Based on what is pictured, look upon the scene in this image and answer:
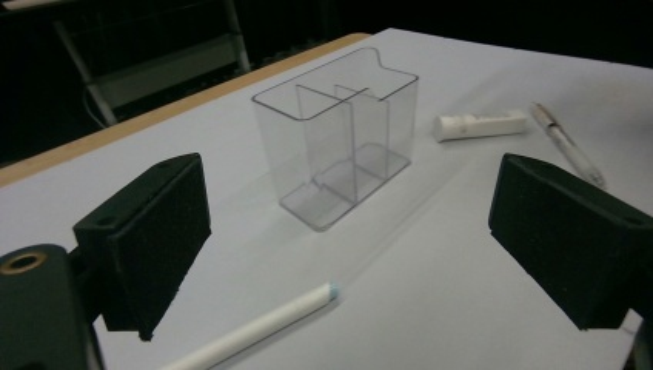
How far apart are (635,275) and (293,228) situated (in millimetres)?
232

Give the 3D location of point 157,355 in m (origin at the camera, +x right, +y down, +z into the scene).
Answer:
(-0.105, 0.106, 0.206)

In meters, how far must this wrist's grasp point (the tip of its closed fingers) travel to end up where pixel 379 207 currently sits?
0.180

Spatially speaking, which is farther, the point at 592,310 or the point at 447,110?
the point at 447,110

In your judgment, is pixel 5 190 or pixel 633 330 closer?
pixel 633 330

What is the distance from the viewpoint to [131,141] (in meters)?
0.425

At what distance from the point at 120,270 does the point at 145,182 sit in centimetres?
2.3

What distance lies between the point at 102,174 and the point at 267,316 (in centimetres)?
28.5

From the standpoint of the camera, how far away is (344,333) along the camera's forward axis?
0.674 feet

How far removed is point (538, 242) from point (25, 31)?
6.367 ft

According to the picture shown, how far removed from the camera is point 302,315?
0.697 feet

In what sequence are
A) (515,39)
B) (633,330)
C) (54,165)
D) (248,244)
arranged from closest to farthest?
(633,330), (248,244), (54,165), (515,39)

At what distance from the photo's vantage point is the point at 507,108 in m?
0.390

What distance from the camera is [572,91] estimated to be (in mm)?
404

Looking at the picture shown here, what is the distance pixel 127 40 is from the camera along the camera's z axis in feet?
5.745

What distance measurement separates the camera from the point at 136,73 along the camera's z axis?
1578 mm

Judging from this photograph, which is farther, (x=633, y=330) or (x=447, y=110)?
(x=447, y=110)

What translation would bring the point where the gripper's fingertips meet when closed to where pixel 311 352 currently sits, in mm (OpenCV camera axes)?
(-19, 98, 87)

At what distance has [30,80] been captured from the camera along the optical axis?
1457 millimetres

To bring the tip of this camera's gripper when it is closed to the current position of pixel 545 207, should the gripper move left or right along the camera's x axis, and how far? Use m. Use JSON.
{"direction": "right", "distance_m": 0.041}

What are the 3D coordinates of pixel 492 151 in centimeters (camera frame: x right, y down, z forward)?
(16.4, -3.3, 33.0)

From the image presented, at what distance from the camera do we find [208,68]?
178.1 centimetres

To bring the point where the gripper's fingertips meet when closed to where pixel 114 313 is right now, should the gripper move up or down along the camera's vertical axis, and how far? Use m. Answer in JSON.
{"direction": "down", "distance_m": 0.024}

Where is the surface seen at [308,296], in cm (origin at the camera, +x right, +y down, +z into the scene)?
(-1.2, 7.2, 21.5)

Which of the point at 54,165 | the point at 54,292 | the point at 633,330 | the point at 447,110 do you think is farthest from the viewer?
the point at 54,165

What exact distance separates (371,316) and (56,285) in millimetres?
187

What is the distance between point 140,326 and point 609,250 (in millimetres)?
93
